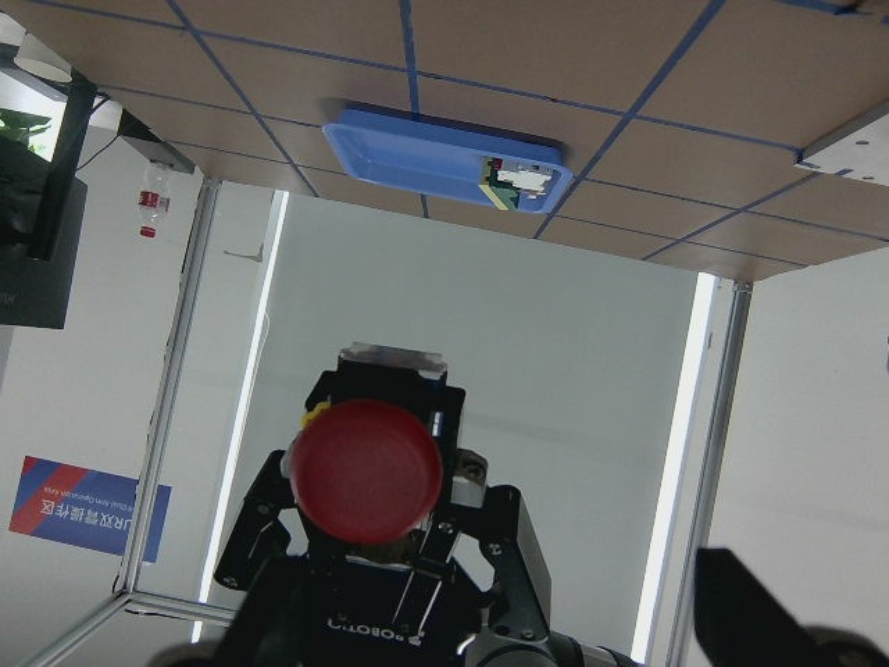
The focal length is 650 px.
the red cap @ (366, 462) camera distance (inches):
6
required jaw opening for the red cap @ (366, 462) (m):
0.04
